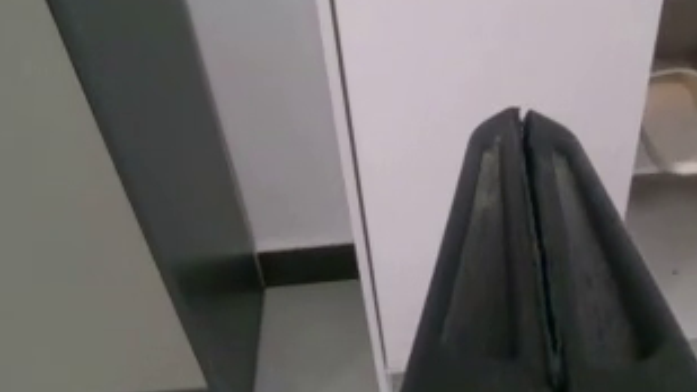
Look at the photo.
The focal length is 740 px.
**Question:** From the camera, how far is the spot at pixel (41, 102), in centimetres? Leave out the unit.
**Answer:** 54.1

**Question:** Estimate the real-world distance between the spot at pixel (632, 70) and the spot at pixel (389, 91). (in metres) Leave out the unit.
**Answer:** 0.180

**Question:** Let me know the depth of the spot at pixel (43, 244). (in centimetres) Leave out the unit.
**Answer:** 63.3

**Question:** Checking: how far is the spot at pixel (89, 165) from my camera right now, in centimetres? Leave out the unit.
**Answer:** 57.9

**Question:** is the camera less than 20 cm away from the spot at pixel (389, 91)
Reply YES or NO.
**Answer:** NO

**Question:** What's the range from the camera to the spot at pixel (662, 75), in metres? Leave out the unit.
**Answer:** 0.718

